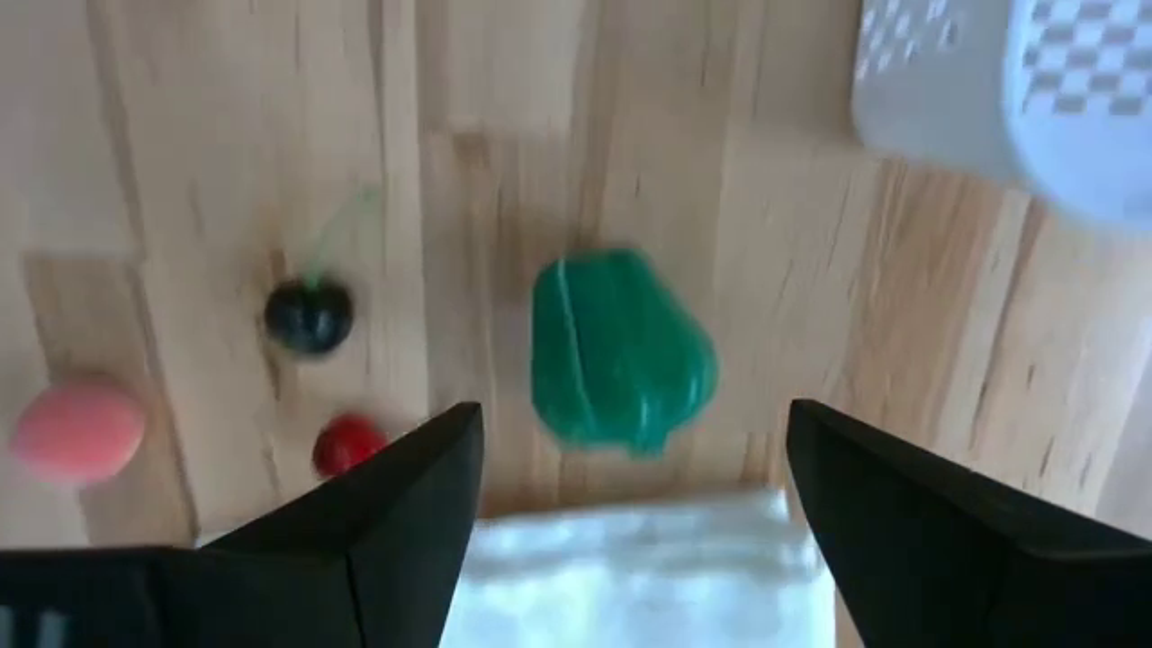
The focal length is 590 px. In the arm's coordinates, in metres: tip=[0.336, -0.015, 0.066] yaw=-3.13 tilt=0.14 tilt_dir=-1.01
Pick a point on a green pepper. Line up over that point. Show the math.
Green pepper: at (620, 351)
Where the gripper would land: (641, 364)
Gap right in the picture ≈ -0.005 m
Gap up in the picture ≈ 0.002 m
Picture right, in the arm's axes = (cos(yaw), sin(yaw)) = (cos(-3.13), sin(-3.13)) = (-1.000, -0.012)
Picture up, in the arm's axes = (-sin(yaw), cos(yaw)) = (0.012, -1.000)
Move = gap right × picture right + gap up × picture up = -0.005 × (-1.000, -0.012) + 0.002 × (0.012, -1.000) = (0.005, -0.002) m
New position = tip + move = (0.336, -0.015) + (0.005, -0.002) = (0.341, -0.017) m
Length of the move = √(0.005² + (-0.002)²) = 0.005 m
Already lined up (within 0.02 m)? 0.005 < 0.02, so yes
